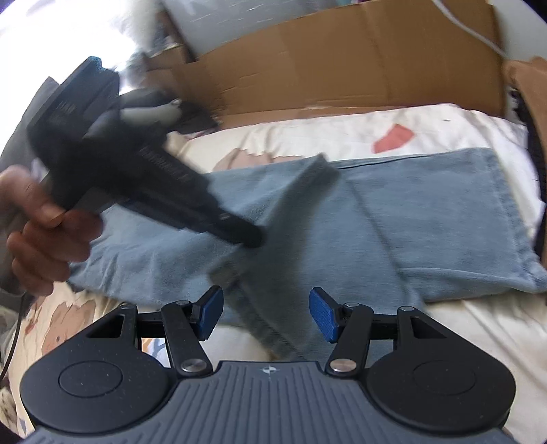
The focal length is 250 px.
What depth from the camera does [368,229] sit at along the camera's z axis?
0.218 metres

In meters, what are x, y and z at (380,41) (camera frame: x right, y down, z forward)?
(0.187, -0.333, 0.323)

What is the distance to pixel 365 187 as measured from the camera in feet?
0.911

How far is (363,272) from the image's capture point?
7.68 inches

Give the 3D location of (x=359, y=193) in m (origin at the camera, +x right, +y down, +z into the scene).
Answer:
(0.097, -0.043, 0.276)

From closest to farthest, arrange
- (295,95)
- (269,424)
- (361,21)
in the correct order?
(269,424) → (361,21) → (295,95)

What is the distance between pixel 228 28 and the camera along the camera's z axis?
49.0cm

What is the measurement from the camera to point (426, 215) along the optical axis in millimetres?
220

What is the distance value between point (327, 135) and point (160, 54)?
632 mm

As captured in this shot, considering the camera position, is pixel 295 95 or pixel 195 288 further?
pixel 295 95

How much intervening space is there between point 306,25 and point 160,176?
1.536 feet

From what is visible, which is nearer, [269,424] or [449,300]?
[269,424]

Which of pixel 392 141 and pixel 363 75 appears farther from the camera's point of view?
pixel 363 75

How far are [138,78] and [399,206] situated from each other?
900 mm

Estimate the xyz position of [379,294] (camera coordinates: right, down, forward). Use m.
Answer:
(0.082, 0.049, 0.181)

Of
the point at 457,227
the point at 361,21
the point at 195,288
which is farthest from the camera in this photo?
the point at 361,21

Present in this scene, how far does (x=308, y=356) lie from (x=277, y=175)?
24.9 cm

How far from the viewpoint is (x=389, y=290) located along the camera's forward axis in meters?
0.179

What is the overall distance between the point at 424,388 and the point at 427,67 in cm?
47.0

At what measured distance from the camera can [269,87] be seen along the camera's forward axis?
567 millimetres

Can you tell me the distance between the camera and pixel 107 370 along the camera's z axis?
0.152ft

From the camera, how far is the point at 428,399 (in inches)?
1.55

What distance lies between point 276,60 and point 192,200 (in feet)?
1.677
